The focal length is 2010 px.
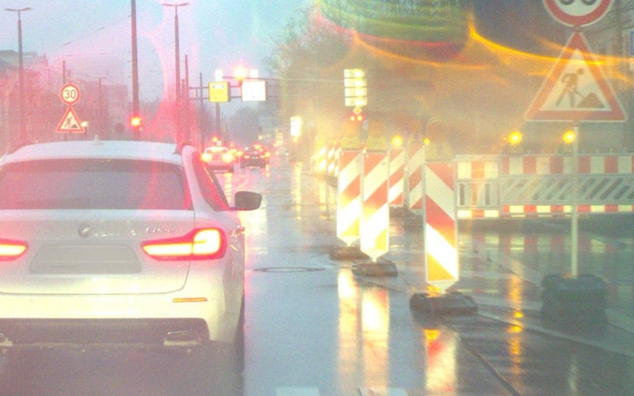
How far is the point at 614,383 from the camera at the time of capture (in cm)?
2984

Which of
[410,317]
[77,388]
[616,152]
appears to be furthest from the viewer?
[616,152]

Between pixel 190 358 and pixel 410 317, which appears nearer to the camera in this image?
pixel 190 358

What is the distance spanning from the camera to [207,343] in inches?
439

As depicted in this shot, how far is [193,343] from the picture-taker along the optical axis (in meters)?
11.1

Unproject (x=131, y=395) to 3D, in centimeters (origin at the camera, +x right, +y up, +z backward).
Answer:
(-103, -109, -1110)

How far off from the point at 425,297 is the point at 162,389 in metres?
6.32

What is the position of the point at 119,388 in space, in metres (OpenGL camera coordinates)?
(-1.09, -1.05, -11.09)

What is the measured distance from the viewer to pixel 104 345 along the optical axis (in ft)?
36.5

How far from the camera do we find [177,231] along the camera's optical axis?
11153 millimetres

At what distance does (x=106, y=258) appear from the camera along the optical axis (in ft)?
36.6

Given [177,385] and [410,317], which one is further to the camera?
[410,317]

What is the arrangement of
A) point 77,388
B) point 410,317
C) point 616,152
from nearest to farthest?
point 77,388 → point 410,317 → point 616,152

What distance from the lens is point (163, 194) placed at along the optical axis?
11.1m

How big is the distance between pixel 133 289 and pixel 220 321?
1.70ft

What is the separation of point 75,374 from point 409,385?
21.0 ft

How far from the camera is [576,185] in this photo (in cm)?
3003

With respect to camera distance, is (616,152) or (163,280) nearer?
(163,280)

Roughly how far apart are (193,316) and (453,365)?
243 inches

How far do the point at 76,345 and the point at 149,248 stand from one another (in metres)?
0.67

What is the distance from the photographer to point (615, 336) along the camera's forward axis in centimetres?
2989

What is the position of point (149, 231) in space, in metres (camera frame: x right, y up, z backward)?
(-0.93, -0.18, -11.13)

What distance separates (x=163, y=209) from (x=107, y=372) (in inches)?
37.4
